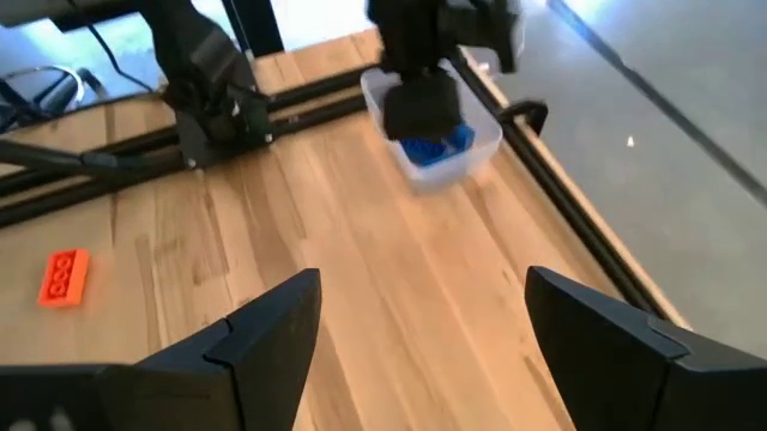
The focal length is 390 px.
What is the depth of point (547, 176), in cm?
51.8
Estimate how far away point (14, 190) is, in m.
0.523
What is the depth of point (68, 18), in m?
0.673
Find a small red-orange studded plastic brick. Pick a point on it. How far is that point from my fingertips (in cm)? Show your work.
Where the fingertips would meet: at (428, 282), depth ≈ 10.9 cm
Small red-orange studded plastic brick: at (62, 287), depth ≈ 43.8 cm
Ahead = object depth - fingertip depth = 43.8 - 10.9 = 32.9 cm
Right of the fingertips ≈ -38.5 cm
Down from the fingertips ≈ 6.3 cm
Straight-line distance = sqrt(ahead^2 + right^2 + down^2) = sqrt(32.9^2 + (-38.5)^2 + 6.3^2) = 51.0 cm
